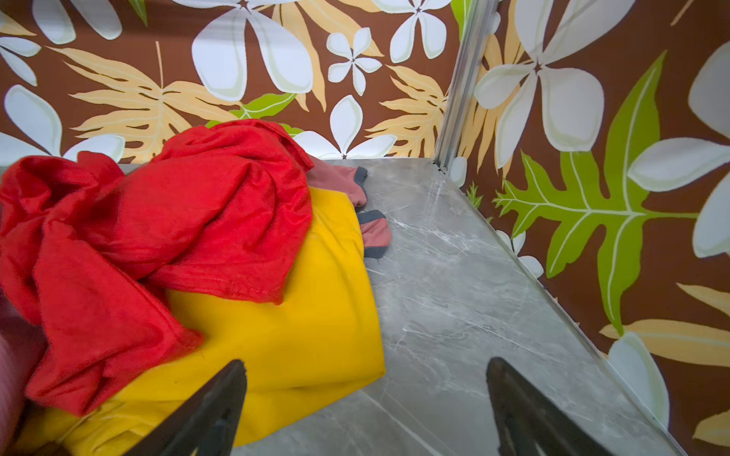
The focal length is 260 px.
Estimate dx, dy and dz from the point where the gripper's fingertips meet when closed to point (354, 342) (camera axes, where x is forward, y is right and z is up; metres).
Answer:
(0.117, -0.007, -0.039)

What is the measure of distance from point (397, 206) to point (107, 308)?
1.093 feet

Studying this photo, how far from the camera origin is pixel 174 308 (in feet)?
0.618

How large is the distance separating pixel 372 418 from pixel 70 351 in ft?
0.603

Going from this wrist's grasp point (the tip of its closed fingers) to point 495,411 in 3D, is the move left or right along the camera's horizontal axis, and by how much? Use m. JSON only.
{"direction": "right", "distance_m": 0.046}

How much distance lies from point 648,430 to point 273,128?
430 millimetres

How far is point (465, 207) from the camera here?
0.415m

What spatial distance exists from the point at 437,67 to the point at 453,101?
0.221 feet

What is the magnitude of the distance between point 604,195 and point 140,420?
1.432ft

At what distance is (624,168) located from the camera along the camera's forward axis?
10.11 inches

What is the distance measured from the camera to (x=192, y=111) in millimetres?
448

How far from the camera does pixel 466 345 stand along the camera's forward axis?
0.789ft

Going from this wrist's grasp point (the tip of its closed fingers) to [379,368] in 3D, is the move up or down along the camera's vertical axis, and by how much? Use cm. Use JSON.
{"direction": "down", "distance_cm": 5.8}

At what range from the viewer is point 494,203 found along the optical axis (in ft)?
1.496

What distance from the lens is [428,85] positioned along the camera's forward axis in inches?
19.65

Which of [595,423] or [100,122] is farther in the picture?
[100,122]

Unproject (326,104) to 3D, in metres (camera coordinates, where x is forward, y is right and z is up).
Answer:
(0.483, -0.071, 0.216)

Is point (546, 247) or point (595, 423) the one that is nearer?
point (595, 423)

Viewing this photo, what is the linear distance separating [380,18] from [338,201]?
31.7cm

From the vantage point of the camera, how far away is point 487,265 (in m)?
0.322

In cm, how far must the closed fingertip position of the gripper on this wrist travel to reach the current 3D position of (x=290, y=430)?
13.2

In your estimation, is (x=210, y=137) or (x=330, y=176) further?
(x=330, y=176)

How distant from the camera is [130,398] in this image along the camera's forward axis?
15.8cm

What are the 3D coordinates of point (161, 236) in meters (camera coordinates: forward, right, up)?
(0.189, -0.150, -0.007)

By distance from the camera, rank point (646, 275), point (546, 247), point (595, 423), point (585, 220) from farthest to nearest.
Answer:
1. point (546, 247)
2. point (585, 220)
3. point (646, 275)
4. point (595, 423)

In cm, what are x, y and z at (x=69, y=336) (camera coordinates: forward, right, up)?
(13.4, -15.4, -5.4)

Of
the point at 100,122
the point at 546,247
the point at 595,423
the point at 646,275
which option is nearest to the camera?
the point at 595,423
